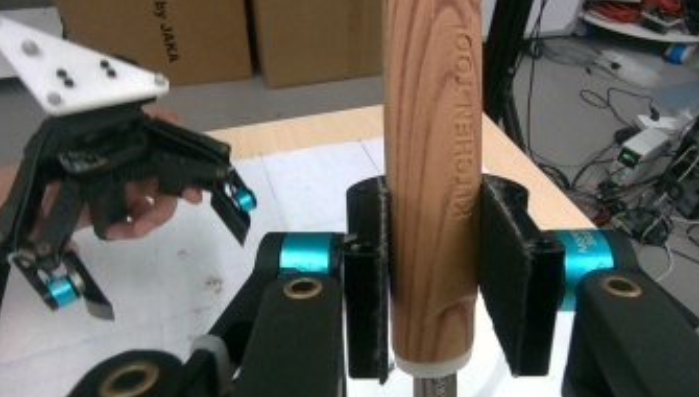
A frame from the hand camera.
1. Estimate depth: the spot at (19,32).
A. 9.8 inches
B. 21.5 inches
A
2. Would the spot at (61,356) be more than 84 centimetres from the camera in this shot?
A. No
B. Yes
A
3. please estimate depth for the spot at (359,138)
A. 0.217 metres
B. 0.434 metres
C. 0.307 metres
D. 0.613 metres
D
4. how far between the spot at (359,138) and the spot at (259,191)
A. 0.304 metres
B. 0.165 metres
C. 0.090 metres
B
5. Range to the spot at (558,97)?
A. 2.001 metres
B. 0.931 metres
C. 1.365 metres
A
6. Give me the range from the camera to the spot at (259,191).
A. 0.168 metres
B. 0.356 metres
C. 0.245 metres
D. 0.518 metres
D
